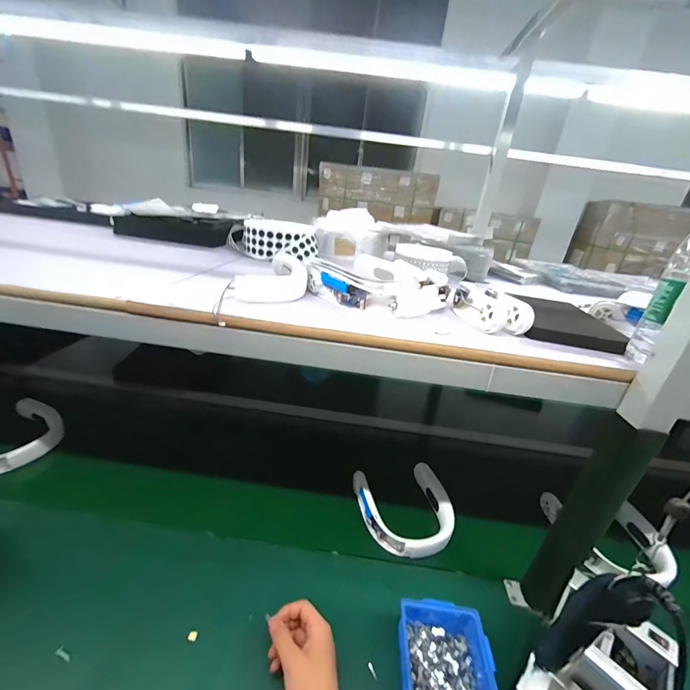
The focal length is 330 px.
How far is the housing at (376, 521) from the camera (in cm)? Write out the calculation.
Opposite edges: (359, 510), (454, 510)
Actual size: about 21.0 cm
Apparent size = 454 - 359 = 95 px
Depth = focal length * actual size / apparent size = 330 * 21.0 / 95 = 72.9 cm
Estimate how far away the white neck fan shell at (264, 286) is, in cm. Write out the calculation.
Opposite edges: (235, 299), (303, 263)
Actual size: about 13.3 cm
Apparent size = sqrt((303 - 235)^2 + (299 - 263)^2) = 77 px
Depth = focal length * actual size / apparent size = 330 * 13.3 / 77 = 57.0 cm
